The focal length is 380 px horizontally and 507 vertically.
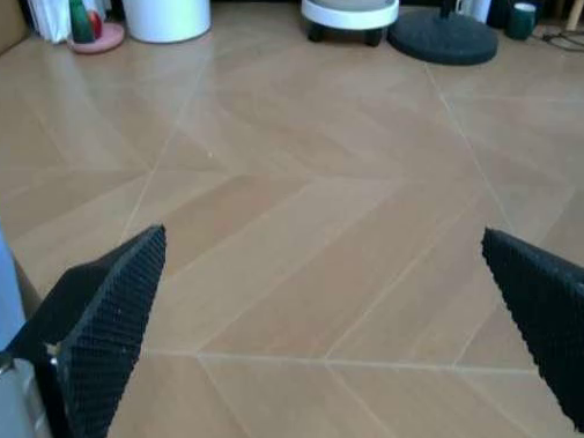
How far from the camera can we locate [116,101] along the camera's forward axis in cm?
115.4

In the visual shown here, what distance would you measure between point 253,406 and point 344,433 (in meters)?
0.131

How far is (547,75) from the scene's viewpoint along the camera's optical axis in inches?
51.17

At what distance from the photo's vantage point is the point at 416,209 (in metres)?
0.829

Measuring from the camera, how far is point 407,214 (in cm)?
81.7

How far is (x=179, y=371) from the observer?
0.569 meters

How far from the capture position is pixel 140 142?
99.4cm

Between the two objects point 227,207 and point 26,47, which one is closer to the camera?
point 227,207

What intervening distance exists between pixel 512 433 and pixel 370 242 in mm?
343

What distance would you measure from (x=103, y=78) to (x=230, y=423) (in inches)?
43.03

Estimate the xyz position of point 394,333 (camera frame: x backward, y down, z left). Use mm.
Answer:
(-620, 142, -170)

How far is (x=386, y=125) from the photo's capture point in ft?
3.508

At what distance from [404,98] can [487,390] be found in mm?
783

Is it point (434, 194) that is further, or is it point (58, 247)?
point (434, 194)

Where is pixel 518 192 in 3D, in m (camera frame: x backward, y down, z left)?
(-0.872, -0.046, -0.524)

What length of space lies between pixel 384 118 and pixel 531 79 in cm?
58.8

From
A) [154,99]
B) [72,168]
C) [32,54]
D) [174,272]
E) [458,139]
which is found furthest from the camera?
[32,54]

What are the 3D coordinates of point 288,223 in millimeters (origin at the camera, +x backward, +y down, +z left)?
(-793, 8, 8)

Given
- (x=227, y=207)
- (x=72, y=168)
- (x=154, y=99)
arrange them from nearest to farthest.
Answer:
(x=227, y=207) → (x=72, y=168) → (x=154, y=99)

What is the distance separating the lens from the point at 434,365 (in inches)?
22.98

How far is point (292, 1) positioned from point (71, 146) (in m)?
1.245

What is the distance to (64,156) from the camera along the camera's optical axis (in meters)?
0.950

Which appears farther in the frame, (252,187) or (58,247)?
(252,187)
